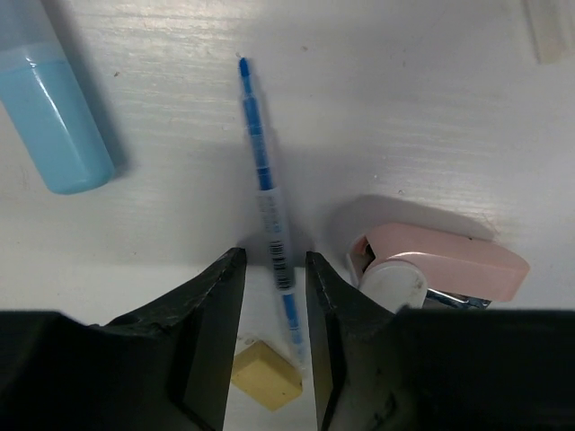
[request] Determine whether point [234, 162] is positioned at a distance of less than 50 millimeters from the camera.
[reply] No
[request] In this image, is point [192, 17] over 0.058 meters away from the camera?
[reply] Yes
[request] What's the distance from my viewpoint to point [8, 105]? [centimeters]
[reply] 11
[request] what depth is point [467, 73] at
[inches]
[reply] 5
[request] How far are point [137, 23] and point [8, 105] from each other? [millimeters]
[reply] 47
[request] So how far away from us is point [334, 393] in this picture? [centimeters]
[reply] 6
